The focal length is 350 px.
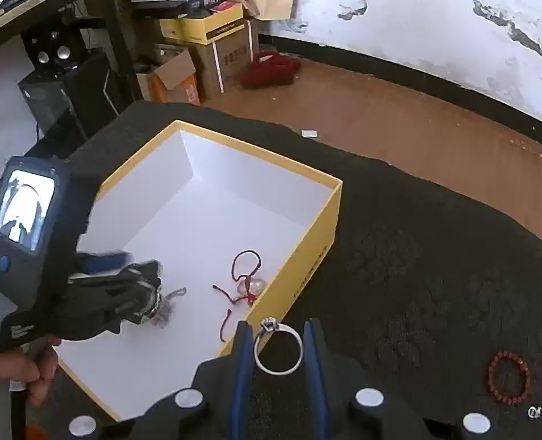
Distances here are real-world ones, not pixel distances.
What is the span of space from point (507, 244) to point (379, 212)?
0.198 m

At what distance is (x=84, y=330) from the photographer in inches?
7.16

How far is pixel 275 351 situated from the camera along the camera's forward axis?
1.153ft

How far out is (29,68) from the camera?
1031mm

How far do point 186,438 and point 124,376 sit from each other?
1.085 feet

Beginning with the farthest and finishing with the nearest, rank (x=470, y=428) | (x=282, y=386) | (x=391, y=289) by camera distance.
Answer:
(x=391, y=289), (x=282, y=386), (x=470, y=428)

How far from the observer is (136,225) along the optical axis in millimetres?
450

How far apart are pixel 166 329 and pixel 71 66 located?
101.0 cm

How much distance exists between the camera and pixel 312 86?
149.3cm

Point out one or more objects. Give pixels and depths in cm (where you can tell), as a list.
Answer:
- desk [449,273]: 39.3 cm
- box [312,250]
- thin silver ring [278,350]

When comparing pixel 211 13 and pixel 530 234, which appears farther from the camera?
pixel 211 13

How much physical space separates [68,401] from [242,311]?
0.240m

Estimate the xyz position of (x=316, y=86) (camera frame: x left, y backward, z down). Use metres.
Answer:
(-0.203, -1.491, -0.611)

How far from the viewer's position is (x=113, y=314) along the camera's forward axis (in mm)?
209

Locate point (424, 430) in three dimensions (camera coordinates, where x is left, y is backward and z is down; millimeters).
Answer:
(-34, -61, 46)

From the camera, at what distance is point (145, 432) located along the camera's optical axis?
0.061 metres

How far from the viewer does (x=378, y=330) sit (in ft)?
1.170

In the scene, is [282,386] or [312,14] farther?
[312,14]
